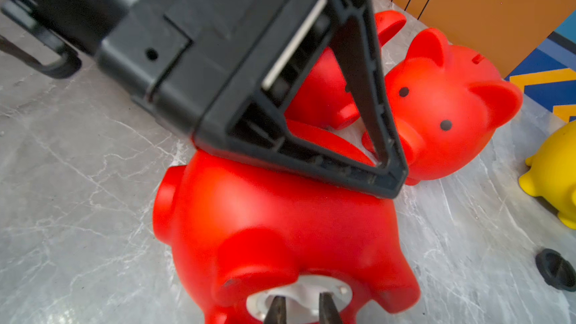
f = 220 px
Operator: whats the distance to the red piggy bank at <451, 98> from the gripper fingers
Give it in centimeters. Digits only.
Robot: 15.5
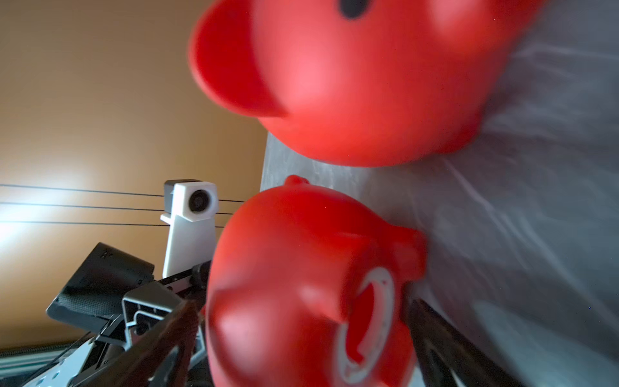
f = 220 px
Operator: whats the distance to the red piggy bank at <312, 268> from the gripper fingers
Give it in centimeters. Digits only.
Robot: 3.6
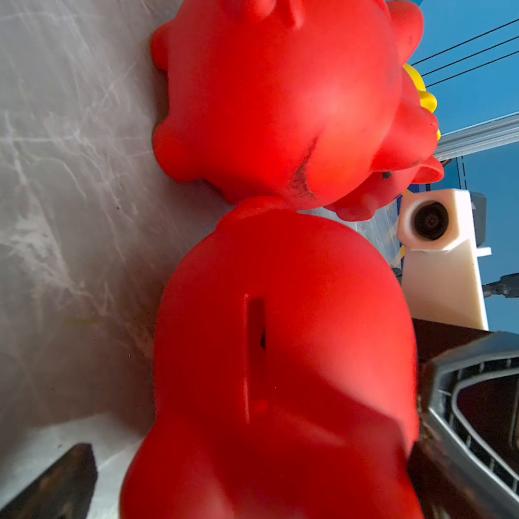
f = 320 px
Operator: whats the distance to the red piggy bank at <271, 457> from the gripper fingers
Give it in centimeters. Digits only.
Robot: 1.5
